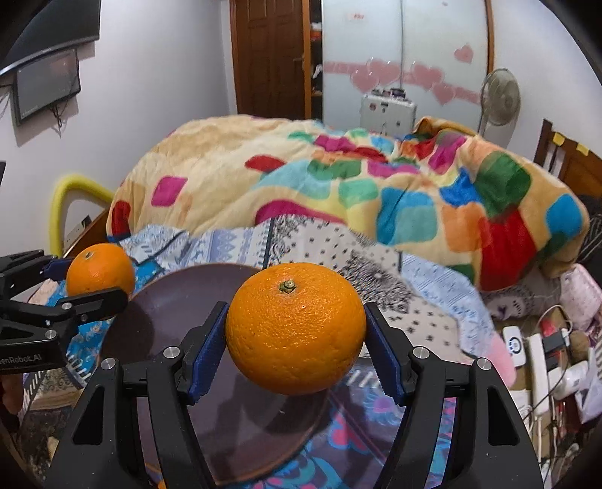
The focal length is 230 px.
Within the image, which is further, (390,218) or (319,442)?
(390,218)

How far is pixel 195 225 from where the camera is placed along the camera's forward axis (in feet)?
1.332

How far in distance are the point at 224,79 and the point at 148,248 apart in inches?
100.57

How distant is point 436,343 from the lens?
15.7cm

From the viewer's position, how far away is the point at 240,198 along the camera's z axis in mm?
390

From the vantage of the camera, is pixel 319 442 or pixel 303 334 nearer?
pixel 303 334

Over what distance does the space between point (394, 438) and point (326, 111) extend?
1.964 meters

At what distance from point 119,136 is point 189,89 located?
2.930 feet

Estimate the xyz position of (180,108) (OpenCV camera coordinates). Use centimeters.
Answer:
(-94.9, -117.2, 150.7)

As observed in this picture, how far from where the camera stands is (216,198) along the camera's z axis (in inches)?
16.87

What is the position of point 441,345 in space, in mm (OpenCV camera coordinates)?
(125, 81, 156)

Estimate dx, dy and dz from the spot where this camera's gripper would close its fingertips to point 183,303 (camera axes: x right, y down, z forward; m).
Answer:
(-0.106, 0.015, 0.070)

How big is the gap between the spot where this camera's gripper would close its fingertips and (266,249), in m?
0.185

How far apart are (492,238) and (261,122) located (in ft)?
2.646

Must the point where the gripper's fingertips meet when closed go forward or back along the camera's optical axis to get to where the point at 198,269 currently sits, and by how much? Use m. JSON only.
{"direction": "forward", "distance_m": 0.090}

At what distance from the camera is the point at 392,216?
15.37 inches

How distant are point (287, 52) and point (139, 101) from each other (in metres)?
1.549

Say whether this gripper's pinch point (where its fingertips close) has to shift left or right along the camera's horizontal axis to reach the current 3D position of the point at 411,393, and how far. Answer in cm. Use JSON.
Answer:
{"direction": "right", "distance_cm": 3.5}

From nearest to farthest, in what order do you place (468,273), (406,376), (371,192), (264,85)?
1. (406,376)
2. (468,273)
3. (371,192)
4. (264,85)

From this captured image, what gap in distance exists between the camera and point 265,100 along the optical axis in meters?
2.151

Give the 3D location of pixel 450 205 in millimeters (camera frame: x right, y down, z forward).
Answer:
(308, -86, 379)

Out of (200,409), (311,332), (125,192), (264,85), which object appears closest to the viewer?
(311,332)

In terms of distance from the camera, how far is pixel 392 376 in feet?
0.215

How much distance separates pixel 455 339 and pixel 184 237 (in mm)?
415

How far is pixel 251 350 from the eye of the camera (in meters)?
0.083

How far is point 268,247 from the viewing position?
1.005ft

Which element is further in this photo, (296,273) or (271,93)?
(271,93)
